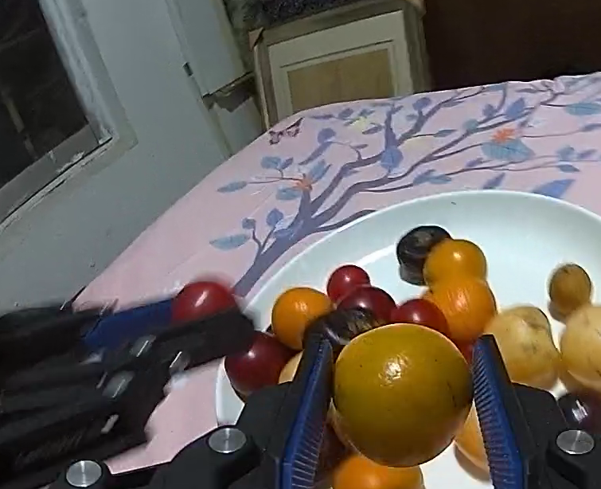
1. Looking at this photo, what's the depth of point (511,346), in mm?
Around 212 millimeters.
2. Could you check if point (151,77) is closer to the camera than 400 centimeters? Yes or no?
Yes.
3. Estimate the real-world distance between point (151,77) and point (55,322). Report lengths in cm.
Around 144.6 centimeters, point to point.
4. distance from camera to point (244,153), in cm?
The camera is 71.1 centimeters from point (244,153).
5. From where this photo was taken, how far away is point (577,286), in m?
Around 0.236 meters.
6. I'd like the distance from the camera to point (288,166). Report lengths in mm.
Roughly 614 millimeters.
